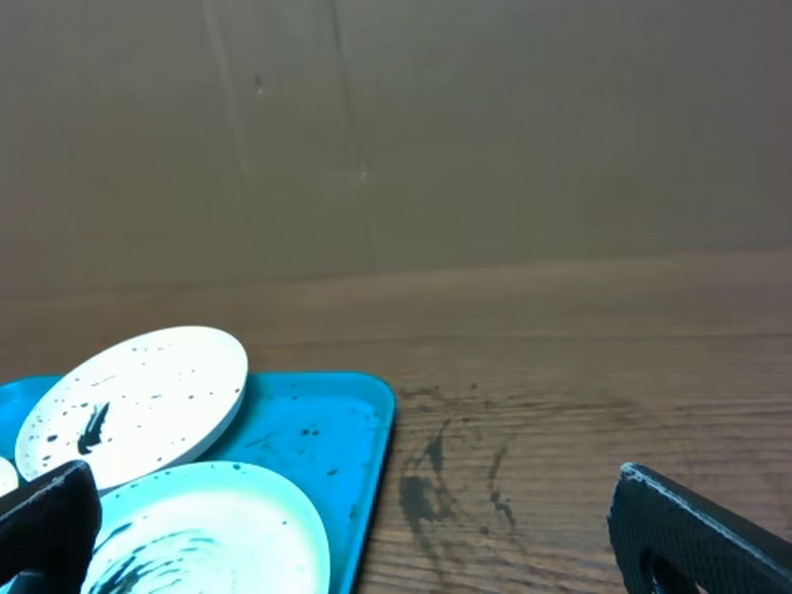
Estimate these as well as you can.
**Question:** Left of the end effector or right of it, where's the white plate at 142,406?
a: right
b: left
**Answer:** b: left

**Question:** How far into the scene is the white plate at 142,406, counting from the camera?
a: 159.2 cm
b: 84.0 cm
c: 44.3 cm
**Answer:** c: 44.3 cm

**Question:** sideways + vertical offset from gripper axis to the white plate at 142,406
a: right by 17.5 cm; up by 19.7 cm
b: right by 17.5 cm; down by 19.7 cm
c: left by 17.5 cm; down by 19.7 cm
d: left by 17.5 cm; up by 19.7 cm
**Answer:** c: left by 17.5 cm; down by 19.7 cm

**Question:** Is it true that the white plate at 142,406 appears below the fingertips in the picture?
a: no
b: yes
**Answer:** a: no

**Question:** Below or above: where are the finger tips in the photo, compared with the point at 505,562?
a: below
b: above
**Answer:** b: above

